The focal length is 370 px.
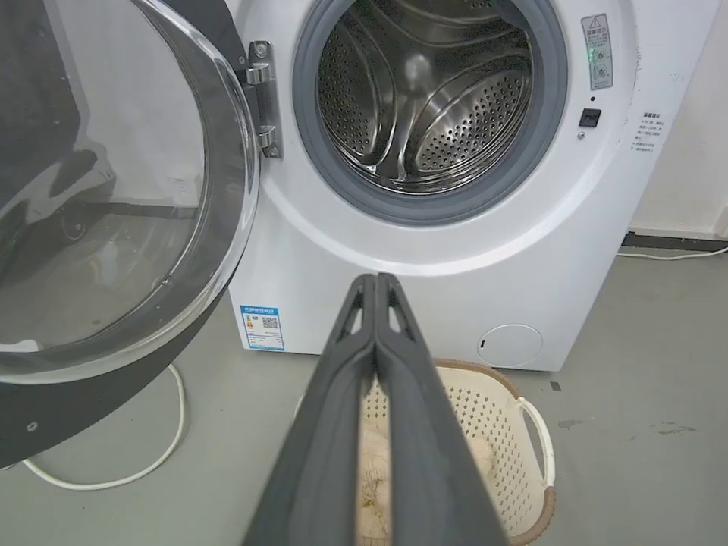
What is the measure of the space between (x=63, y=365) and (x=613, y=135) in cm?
59.4

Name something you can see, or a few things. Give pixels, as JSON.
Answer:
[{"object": "door", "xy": [54, 189]}]

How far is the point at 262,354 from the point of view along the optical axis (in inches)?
29.65

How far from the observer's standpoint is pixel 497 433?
0.532 metres

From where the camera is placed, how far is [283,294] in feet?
2.085

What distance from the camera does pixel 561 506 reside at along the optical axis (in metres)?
0.521

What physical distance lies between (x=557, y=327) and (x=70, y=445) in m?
0.820

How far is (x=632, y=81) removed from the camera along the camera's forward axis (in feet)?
1.312

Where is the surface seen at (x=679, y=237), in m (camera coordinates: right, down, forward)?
(0.953, -0.106, 1.045)

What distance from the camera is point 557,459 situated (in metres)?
0.577

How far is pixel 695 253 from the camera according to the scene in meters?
1.050

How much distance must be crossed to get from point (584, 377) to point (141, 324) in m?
0.751

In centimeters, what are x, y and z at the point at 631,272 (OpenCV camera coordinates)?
(74.9, 0.0, 98.8)

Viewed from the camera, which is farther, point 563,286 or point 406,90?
point 406,90

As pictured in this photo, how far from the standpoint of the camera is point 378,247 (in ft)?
1.901

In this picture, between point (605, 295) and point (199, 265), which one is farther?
point (605, 295)

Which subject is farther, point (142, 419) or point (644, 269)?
point (644, 269)

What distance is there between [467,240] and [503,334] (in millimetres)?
197
